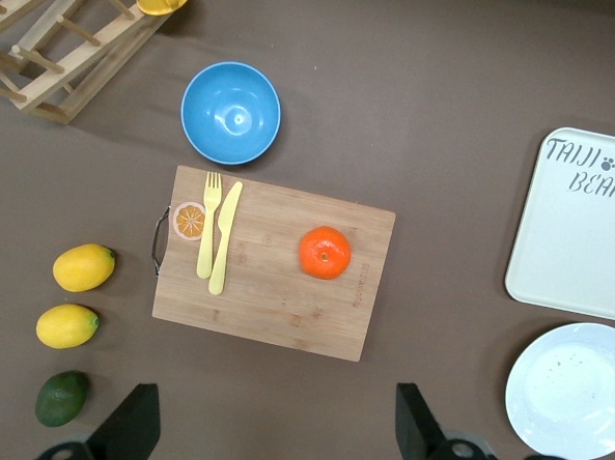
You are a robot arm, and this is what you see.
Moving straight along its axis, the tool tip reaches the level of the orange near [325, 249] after 384 mm.
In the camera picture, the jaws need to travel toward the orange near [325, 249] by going up.
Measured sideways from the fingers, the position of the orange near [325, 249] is 38 mm to the right.
